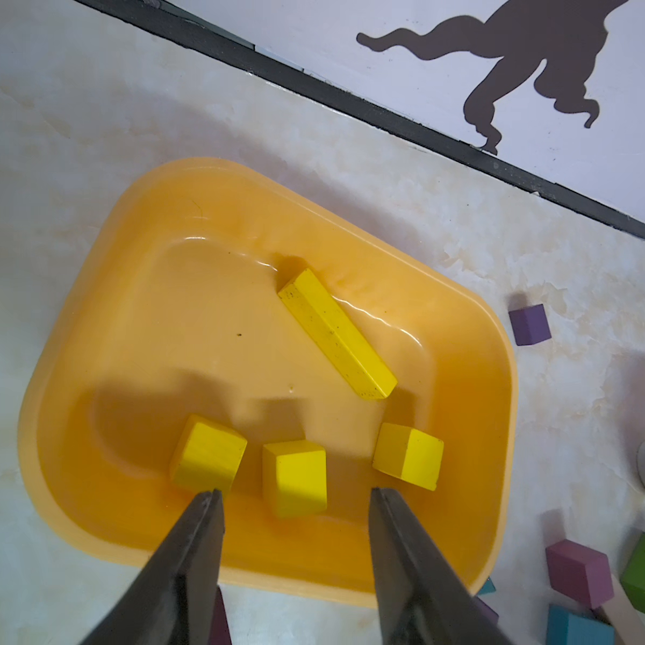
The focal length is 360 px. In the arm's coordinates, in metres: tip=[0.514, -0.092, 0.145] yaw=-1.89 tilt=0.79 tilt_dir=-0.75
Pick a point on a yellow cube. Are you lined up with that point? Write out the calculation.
Yellow cube: pixel (211, 446)
Going straight down, the gripper lands at: (220, 459)
Gap right in the image ≈ -0.005 m
Gap up in the image ≈ 0.006 m
Image right, in the arm's axes = (cos(yaw), sin(yaw)) = (cos(-1.89), sin(-1.89)) = (-0.314, -0.949)
Image up, in the arm's axes = (-sin(yaw), cos(yaw)) = (0.949, -0.314)
Move = gap right * image right + gap up * image up = -0.005 * (-0.314, -0.949) + 0.006 * (0.949, -0.314) = (0.007, 0.003) m
New position = tip + move = (0.514, -0.092) + (0.007, 0.003) = (0.521, -0.089) m
Distance to move = sqrt(0.007^2 + 0.003^2) = 0.008 m
Lined up (within 0.02 m)? 0.008 < 0.02, so yes
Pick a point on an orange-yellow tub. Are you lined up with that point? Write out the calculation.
Orange-yellow tub: pixel (176, 337)
Going straight down, the gripper lands at: (220, 459)
Gap right in the image ≈ -0.023 m
Gap up in the image ≈ 0.060 m
Image right, in the arm's axes = (cos(yaw), sin(yaw)) = (cos(-1.89), sin(-1.89)) = (-0.314, -0.949)
Image up, in the arm's axes = (-sin(yaw), cos(yaw)) = (0.949, -0.314)
Move = gap right * image right + gap up * image up = -0.023 * (-0.314, -0.949) + 0.060 * (0.949, -0.314) = (0.064, 0.003) m
New position = tip + move = (0.514, -0.092) + (0.064, 0.003) = (0.578, -0.089) m
Distance to move = sqrt(0.064^2 + 0.003^2) = 0.064 m
Lined up (within 0.02 m)? 0.064 >= 0.02, so no
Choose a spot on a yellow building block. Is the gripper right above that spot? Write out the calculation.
Yellow building block: pixel (305, 294)
Going straight down, the gripper lands at: (220, 459)
Gap right in the image ≈ 0.047 m
Gap up in the image ≈ 0.085 m
Image right, in the arm's axes = (cos(yaw), sin(yaw)) = (cos(-1.89), sin(-1.89)) = (-0.314, -0.949)
Image up, in the arm's axes = (-sin(yaw), cos(yaw)) = (0.949, -0.314)
Move = gap right * image right + gap up * image up = 0.047 * (-0.314, -0.949) + 0.085 * (0.949, -0.314) = (0.066, -0.071) m
New position = tip + move = (0.514, -0.092) + (0.066, -0.071) = (0.580, -0.163) m
Distance to move = sqrt(0.066^2 + (-0.071)^2) = 0.097 m
Lined up (within 0.02 m)? 0.097 >= 0.02, so no
